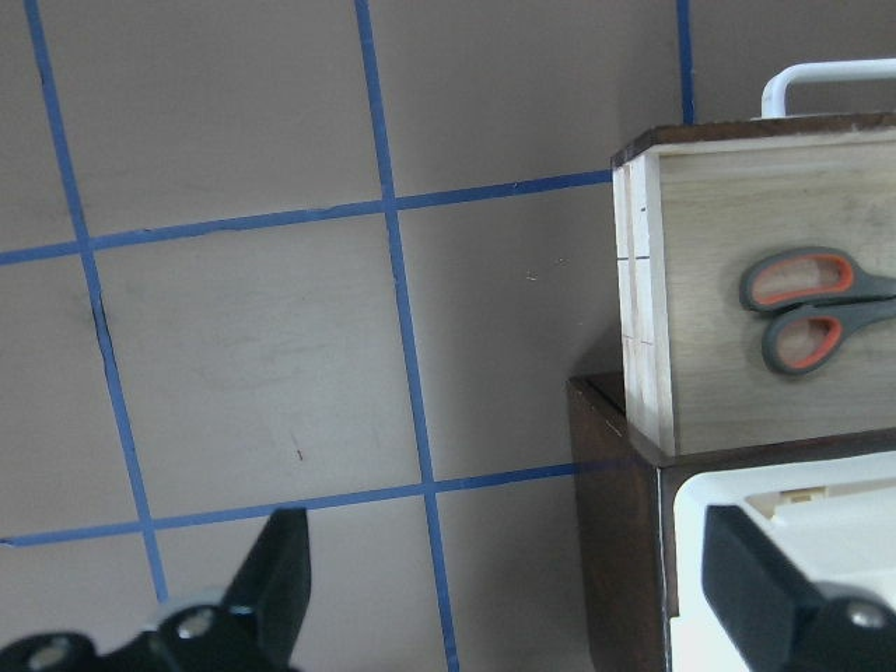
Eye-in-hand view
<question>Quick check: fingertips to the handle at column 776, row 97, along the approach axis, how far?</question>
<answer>24.5 cm.</answer>
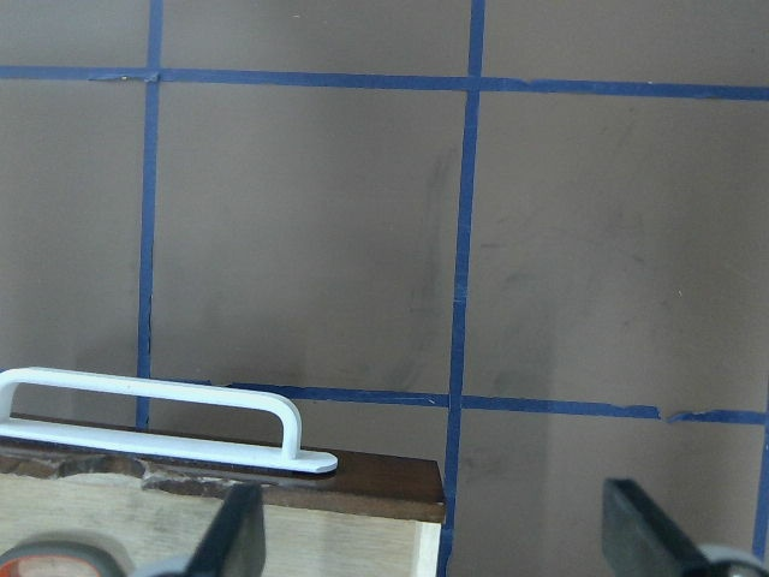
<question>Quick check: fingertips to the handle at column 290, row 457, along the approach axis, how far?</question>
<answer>11.8 cm.</answer>
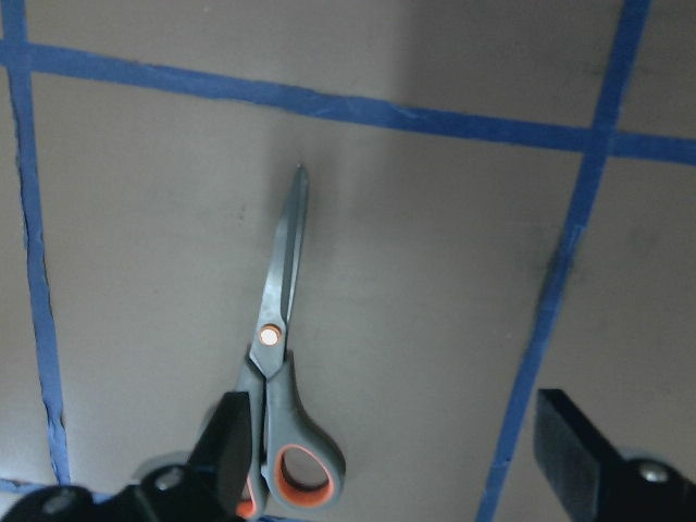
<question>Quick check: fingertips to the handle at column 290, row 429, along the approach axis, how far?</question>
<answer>9.1 cm.</answer>
